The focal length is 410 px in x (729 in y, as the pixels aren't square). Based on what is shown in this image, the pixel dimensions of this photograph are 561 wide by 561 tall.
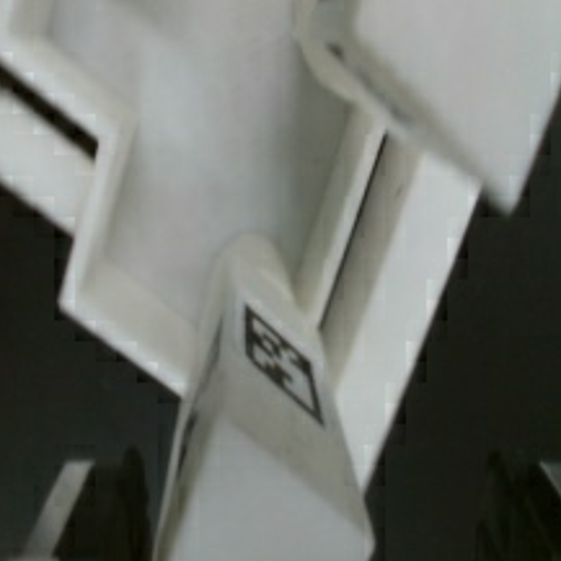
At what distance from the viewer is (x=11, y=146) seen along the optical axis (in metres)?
0.12

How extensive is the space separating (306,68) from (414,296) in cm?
5.7

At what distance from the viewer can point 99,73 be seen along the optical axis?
134 millimetres

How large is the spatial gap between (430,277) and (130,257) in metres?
0.10

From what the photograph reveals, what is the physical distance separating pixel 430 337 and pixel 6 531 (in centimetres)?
17.3

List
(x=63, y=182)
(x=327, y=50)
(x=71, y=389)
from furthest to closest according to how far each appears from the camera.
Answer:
(x=71, y=389) → (x=63, y=182) → (x=327, y=50)

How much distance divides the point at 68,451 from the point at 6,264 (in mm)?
44

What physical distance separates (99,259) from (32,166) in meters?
0.03

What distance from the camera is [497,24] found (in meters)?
0.06

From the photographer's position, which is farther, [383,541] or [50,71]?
[383,541]

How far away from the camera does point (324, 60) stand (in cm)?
11.0

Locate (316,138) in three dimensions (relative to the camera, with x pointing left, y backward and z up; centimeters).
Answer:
(-1.3, -14.5, 2.9)

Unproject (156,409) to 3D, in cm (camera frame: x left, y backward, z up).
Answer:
(4.8, -15.8, -2.8)

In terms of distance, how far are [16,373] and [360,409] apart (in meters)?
0.12

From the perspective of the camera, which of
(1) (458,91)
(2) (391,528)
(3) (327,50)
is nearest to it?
(1) (458,91)

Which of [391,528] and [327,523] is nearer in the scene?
[327,523]

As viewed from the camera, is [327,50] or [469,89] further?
[327,50]

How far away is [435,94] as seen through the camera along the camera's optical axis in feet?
0.20

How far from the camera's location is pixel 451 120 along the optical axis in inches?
2.38

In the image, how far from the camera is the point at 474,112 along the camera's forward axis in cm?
6.0

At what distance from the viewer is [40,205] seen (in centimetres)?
12.5

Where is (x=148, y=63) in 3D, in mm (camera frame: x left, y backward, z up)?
(43, -135, 40)

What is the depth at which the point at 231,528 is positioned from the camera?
0.07 metres
